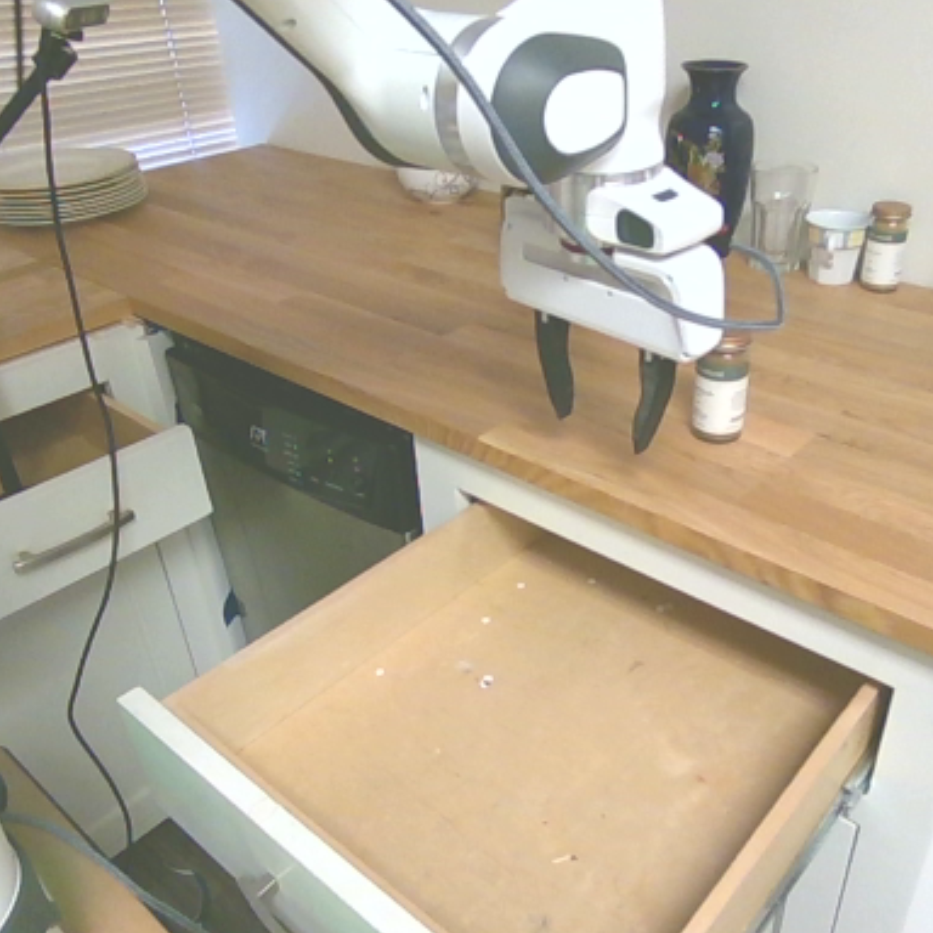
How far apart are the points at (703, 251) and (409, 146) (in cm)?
20.5
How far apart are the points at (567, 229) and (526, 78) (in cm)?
14.1
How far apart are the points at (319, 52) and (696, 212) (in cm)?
25.5
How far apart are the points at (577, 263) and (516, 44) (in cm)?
19.8
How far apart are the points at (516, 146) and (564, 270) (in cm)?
17.5
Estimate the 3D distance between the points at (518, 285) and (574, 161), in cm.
19.9
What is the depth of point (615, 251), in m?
0.654
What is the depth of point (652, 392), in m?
0.710
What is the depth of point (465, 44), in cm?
54.6
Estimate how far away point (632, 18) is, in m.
0.582
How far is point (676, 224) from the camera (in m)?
0.617
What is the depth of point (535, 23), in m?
0.540
